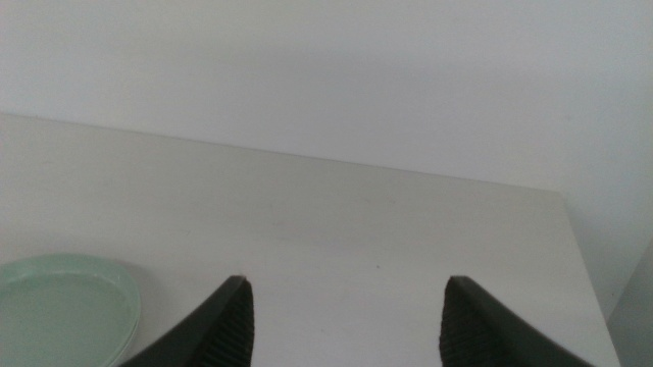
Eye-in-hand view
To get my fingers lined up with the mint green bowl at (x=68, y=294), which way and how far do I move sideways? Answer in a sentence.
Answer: For the fingers to line up with the mint green bowl, the hand should shift 10.1 inches to the left.
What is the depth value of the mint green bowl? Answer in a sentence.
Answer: The camera sees the mint green bowl at a depth of 17.8 inches.
